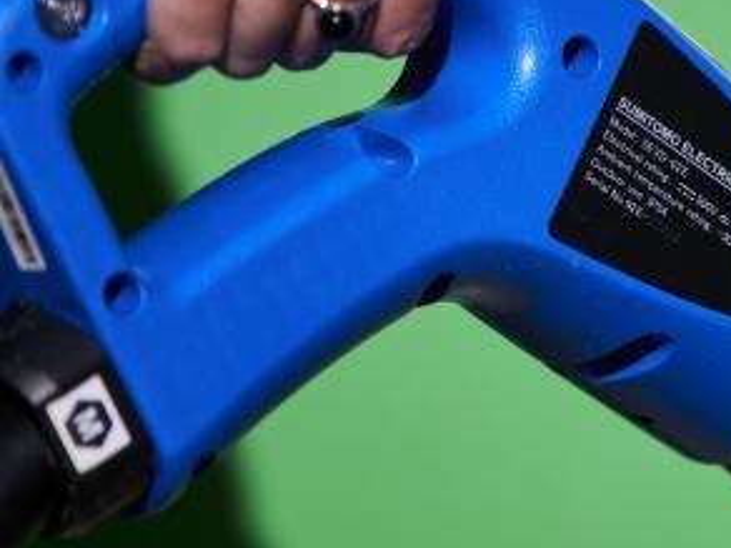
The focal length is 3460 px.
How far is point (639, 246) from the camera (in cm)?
90.1
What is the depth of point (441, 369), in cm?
124.4
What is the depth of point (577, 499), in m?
1.239
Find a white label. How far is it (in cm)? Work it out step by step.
Location: (88, 424)
Edge pixels: (76, 386), (98, 466)
Span in pixels = sqrt((98 - 76)**2 + (466 - 386)**2) = 83 px
Real span ~ 1.9 cm
Depth = focal length * real span / span in pixels = 3460 * 1.9 / 83 = 79.2 cm
